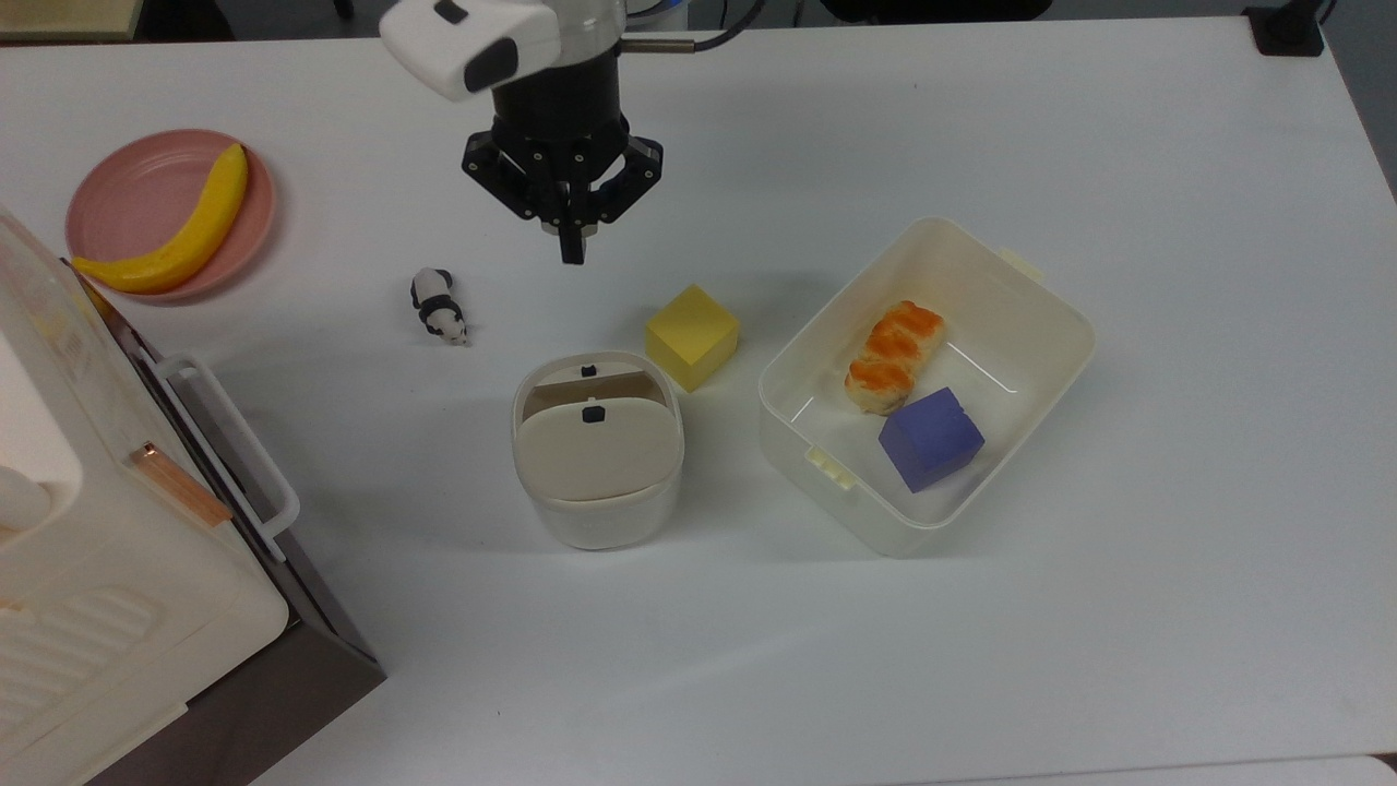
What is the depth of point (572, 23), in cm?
49.8
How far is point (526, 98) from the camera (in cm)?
54.0
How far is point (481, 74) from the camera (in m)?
0.489
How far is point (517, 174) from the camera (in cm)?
64.0
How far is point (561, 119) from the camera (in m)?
0.550
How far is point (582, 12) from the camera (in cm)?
49.6
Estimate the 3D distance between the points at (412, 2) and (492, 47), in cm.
5.4
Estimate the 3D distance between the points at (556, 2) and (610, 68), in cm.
6.7
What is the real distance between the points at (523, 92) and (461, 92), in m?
0.055
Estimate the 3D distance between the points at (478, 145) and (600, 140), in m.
0.080
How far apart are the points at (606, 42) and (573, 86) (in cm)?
3.1
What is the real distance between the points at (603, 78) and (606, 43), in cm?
2.7
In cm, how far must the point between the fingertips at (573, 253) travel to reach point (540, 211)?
4.9
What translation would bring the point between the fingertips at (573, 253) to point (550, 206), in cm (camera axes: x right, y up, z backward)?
-0.8, 2.3, 5.1
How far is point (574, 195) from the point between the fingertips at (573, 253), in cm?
7.3
